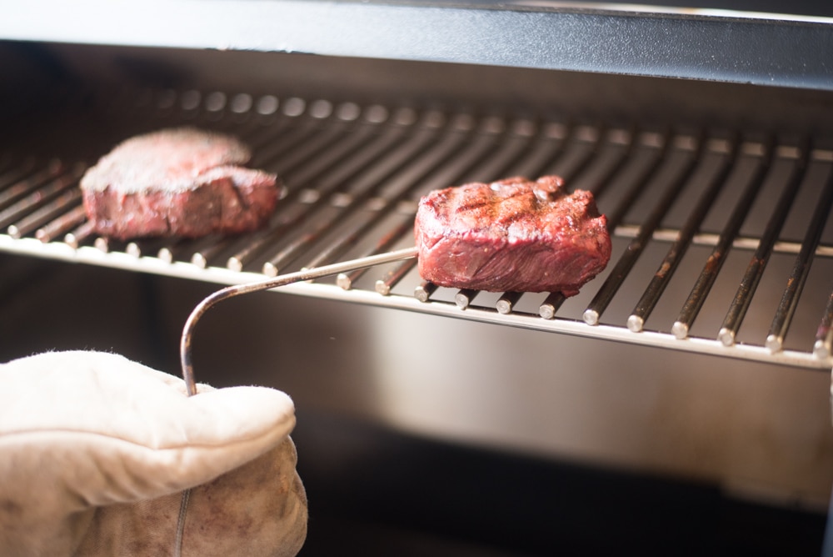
whats closer to the camera the spot at pixel (378, 119) or the spot at pixel (298, 20)
Answer in a sentence. Answer: The spot at pixel (298, 20) is closer.
Find the distance between the steak located at (177, 186) and the camera. Answer in a sentence. Answer: That's 0.802 m.
How far is the metal grill bar located at (762, 253) from me, looking through this camera? Answer in a sentence. Answer: It's roughly 0.746 m from the lens.
Are the camera and the spot at pixel (45, 415) less than 0.4 m apart? Answer: No.
From this vantage point, how far off is the spot at pixel (446, 12)? Tell me briefly. Answer: About 0.688 m from the camera.
